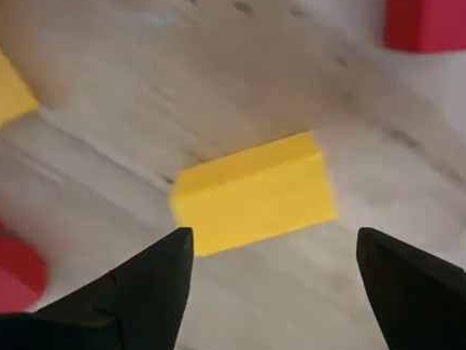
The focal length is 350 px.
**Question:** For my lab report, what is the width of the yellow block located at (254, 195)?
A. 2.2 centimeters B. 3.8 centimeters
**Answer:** B.

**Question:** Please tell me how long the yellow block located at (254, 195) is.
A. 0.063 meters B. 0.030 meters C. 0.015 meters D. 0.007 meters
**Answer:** A.

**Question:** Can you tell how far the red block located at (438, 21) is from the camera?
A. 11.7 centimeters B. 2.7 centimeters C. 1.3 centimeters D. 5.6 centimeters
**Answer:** A.

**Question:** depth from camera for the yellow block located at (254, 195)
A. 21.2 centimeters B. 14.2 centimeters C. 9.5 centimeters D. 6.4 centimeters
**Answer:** B.

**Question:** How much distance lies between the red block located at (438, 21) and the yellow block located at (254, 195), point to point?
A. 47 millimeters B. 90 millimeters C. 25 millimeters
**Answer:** B.

